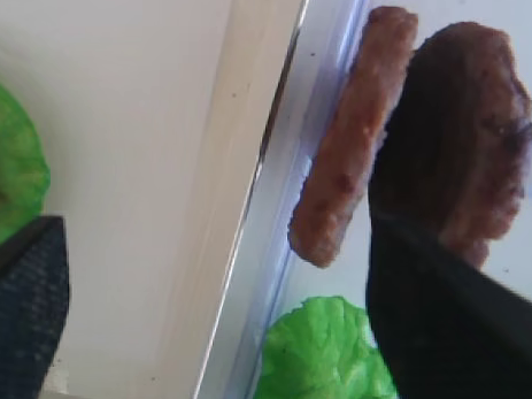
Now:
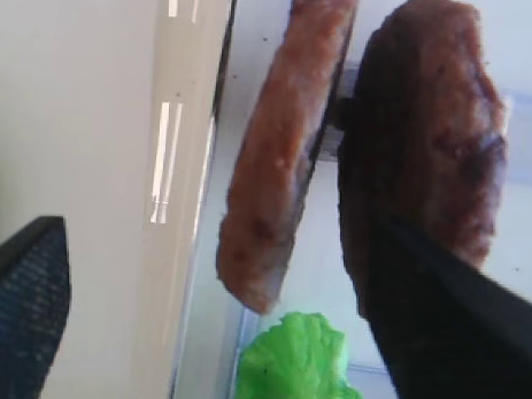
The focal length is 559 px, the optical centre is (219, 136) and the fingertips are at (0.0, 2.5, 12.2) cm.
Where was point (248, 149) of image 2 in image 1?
[340, 120]
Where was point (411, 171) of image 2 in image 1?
[455, 152]
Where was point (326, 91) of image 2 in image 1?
[402, 79]
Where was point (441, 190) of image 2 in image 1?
[486, 160]
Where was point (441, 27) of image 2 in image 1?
[482, 43]
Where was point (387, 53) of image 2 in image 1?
[429, 66]
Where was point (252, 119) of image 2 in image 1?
[342, 96]
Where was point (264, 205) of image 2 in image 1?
[350, 163]
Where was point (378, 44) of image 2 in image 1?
[420, 60]
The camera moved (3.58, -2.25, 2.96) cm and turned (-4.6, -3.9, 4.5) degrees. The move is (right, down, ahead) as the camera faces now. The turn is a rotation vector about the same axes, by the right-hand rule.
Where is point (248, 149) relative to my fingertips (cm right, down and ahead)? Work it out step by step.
In image 1: (340, 120)
Lens distortion: small
Corrected for the turn = (340, 120) rotated by (4.6, 3.9, -4.5) degrees = (378, 63)
Shift in x = 378 - 248 = 130 px
Pixels from centre = 378 - 219 = 159 px
Depth = (focal length · move right - pixels from centre · move ahead) / shift = (559 · 3.58 - 159 · 2.96) / 130 = (2001.22 - 470.64) / 130 = 1530.58 / 130 = 11.8 cm
Right of the camera = (x - centre x) · depth / focal length = (248 - 219) · 11.8 / 559 = 0.6 cm
Down from the camera = (y - centre y) · depth / focal length = (149 - 136) · 11.8 / 559 = 0.3 cm
Offset = (right, down, depth) - fingertips = (0.6, 0.3, 11.8) - (0.0, 2.5, 12.2) = (0.6, -2.2, -0.4) cm
Between the fingers? no
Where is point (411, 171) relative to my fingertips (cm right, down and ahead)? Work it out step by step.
In image 1: (455, 152)
Lens distortion: small
Corrected for the turn = (455, 152) rotated by (4.6, 3.9, -4.5) degrees = (501, 86)
Shift in x = 501 - 411 = 90 px
Pixels from centre = 501 - 219 = 282 px
Depth = (focal length · move right - pixels from centre · move ahead) / shift = (559 · 3.58 - 282 · 2.96) / 90 = (2001.22 - 834.72) / 90 = 1166.5 / 90 = 13.0 cm
Right of the camera = (x - centre x) · depth / focal length = (411 - 219) · 13.0 / 559 = 4.5 cm
Down from the camera = (y - centre y) · depth / focal length = (171 - 136) · 13.0 / 559 = 0.8 cm
Offset = (right, down, depth) - fingertips = (4.5, 0.8, 13.0) - (0.0, 2.5, 12.2) = (4.5, -1.7, 0.8) cm
Between the fingers? maybe
